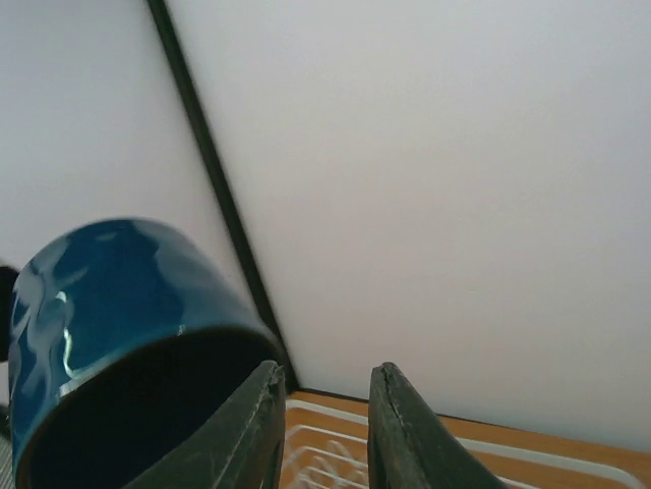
<question>Find the depth of the surface at x=176, y=386. Answer in a sentence.</question>
<answer>From the viewpoint of this photo, the surface at x=176, y=386 is 14.5 centimetres away.</answer>
<question>How far does the surface at x=103, y=38 lie from the point of view of this shot? Answer in a sentence.</question>
<answer>From where the picture was taken, the surface at x=103, y=38 is about 70.5 centimetres away.</answer>
<question>How far away does the surface at x=249, y=350 sit from the point where this was shot? Answer in a sentence.</question>
<answer>The range from the camera to the surface at x=249, y=350 is 14.4 centimetres.</answer>
<question>how far between the surface at x=176, y=386 and the surface at x=249, y=350
Answer in a sentence.</question>
<answer>In the real scene, the surface at x=176, y=386 and the surface at x=249, y=350 are separated by 3.1 centimetres, point to point.</answer>
<question>What's the z-distance of the surface at x=27, y=280 from the camera? Answer in a sentence.</question>
<answer>As far as I can tell, the surface at x=27, y=280 is 14.1 centimetres from the camera.</answer>
<question>Say the depth of the surface at x=441, y=316. Answer in a sentence.</question>
<answer>The z-distance from the camera to the surface at x=441, y=316 is 56.5 centimetres.</answer>
<question>Tell me the distance from the camera to the surface at x=96, y=156. Answer in a sentence.</question>
<answer>In camera coordinates, the surface at x=96, y=156 has a depth of 67.6 centimetres.</answer>
<question>Depth reading at the surface at x=157, y=63? Answer in a sentence.</question>
<answer>From the viewpoint of this photo, the surface at x=157, y=63 is 76.8 centimetres away.</answer>
